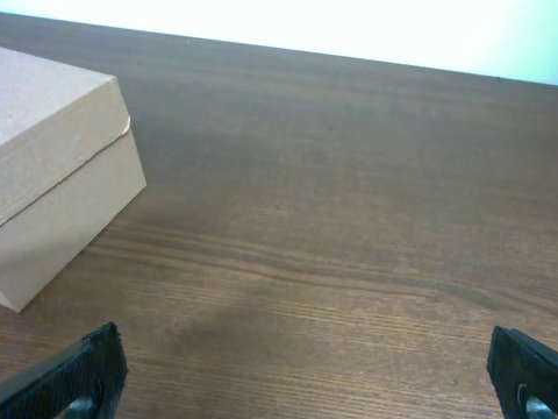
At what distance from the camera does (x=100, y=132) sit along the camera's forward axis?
0.267 metres

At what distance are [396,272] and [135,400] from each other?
18.9cm

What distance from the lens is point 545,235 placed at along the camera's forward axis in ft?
1.027

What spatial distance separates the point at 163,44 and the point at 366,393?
528 millimetres

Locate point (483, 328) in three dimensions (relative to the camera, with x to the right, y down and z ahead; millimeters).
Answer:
(141, 82, 248)

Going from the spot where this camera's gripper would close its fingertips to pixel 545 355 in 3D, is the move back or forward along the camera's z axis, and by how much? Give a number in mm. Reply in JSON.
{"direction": "back", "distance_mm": 23}

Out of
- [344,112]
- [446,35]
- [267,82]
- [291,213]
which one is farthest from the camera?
[446,35]

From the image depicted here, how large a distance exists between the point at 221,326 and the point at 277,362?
0.043 meters

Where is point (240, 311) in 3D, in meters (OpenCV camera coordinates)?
(-0.025, 0.067, 0.254)

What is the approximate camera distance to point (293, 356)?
232mm

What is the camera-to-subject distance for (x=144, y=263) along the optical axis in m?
0.279

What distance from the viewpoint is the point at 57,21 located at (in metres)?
0.591

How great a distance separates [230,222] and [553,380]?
0.857 feet

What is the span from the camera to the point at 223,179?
0.347 m

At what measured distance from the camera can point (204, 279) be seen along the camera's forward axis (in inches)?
10.64

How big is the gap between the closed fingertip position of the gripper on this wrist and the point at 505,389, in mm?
47

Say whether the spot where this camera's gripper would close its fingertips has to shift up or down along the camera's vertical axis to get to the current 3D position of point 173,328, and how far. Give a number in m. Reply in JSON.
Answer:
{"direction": "down", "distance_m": 0.041}

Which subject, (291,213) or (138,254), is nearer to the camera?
(138,254)

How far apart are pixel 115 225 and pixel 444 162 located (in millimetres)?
317

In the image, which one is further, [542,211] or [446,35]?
[446,35]

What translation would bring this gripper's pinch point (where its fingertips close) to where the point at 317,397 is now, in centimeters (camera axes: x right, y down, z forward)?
(1.5, 7.4, 12.1)

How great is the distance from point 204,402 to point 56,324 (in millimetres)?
107

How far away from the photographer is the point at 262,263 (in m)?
0.282

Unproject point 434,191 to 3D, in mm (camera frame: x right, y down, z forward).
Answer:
(149, -17, 349)

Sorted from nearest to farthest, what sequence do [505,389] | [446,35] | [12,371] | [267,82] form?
1. [505,389]
2. [12,371]
3. [267,82]
4. [446,35]

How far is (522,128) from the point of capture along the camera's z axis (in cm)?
44.3

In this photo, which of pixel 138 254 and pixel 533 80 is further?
pixel 533 80
